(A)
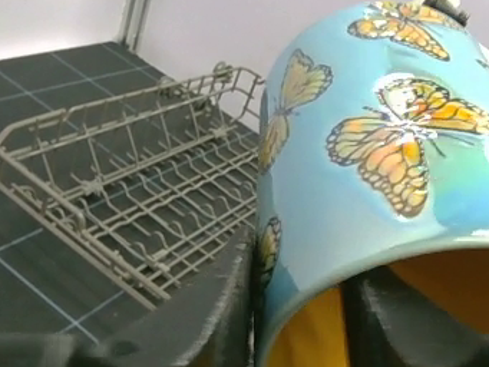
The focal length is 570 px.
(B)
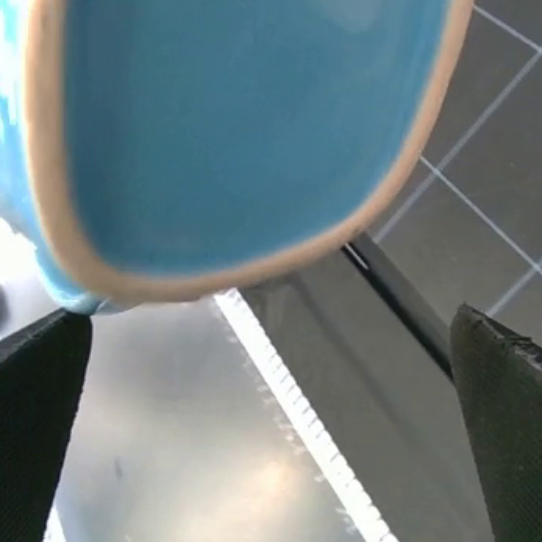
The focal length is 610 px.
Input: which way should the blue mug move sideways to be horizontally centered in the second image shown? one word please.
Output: right
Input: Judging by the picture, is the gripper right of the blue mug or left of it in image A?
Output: left
